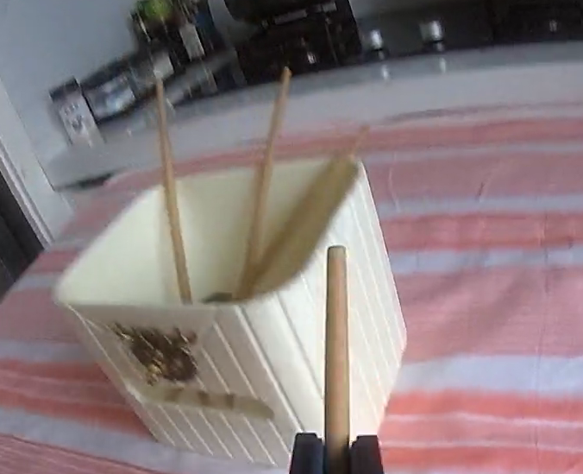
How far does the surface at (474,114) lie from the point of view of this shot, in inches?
~23.5 inches
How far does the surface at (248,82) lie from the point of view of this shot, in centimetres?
~82.8 centimetres
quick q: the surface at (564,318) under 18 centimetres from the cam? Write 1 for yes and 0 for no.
0
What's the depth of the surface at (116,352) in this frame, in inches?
~10.6 inches
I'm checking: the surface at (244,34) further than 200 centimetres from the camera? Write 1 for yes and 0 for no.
0
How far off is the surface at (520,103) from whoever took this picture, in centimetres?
~58.3 centimetres
